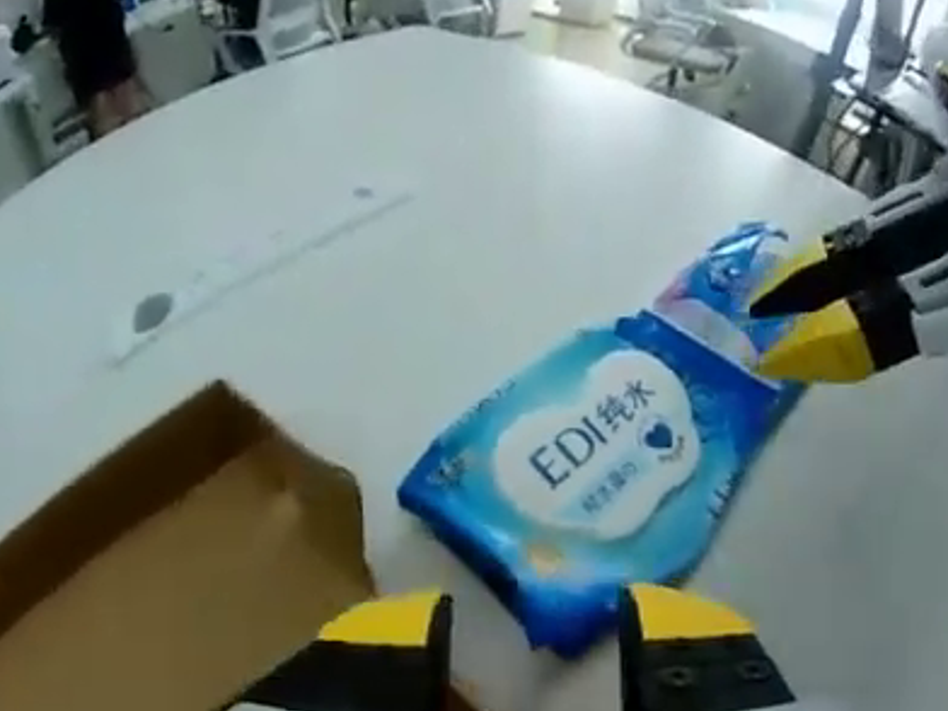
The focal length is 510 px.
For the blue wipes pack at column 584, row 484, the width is 12.1cm.
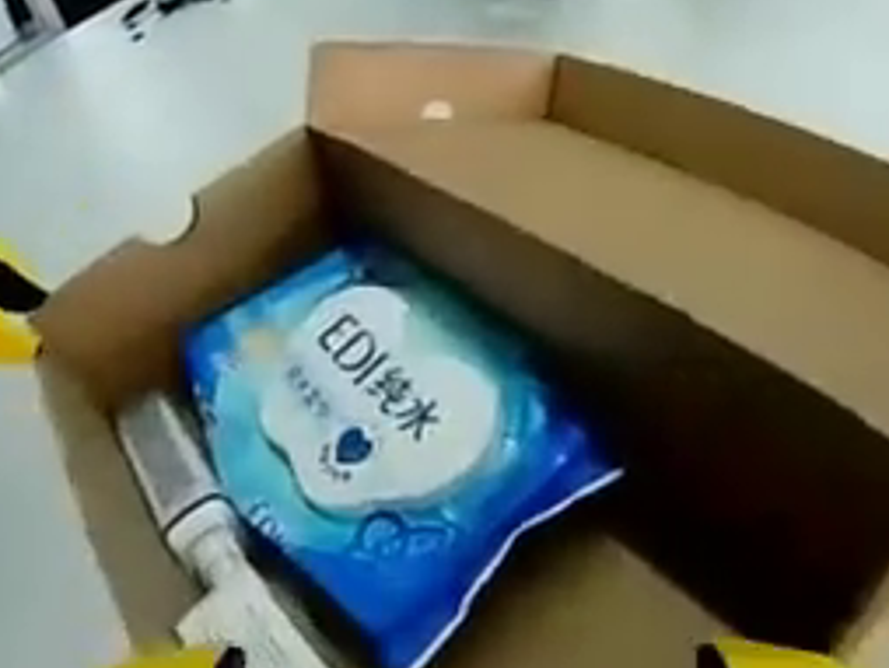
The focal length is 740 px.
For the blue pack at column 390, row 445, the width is 11.0cm.
